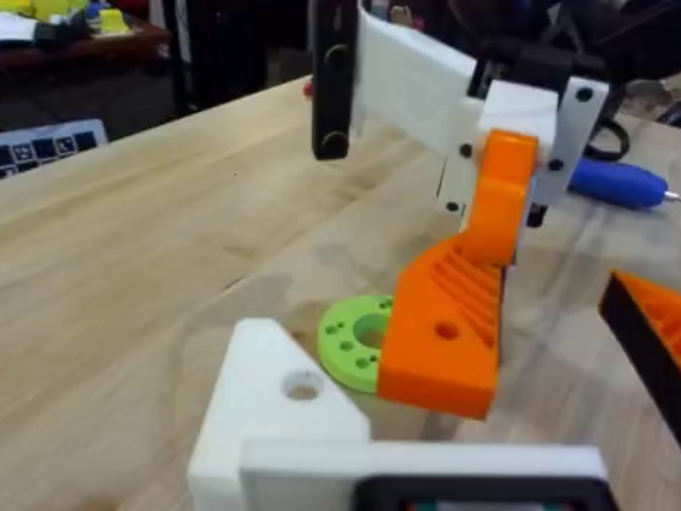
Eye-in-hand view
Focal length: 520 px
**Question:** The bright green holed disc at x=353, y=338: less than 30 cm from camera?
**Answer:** No

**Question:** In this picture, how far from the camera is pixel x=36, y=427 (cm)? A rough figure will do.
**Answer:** 33 cm

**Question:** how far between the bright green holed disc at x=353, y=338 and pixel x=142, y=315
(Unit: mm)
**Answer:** 169 mm

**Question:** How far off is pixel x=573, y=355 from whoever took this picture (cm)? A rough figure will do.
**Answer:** 40 cm

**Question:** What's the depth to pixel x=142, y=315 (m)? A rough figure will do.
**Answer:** 0.41 m

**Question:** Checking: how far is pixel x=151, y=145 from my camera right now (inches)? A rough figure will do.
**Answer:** 26 in

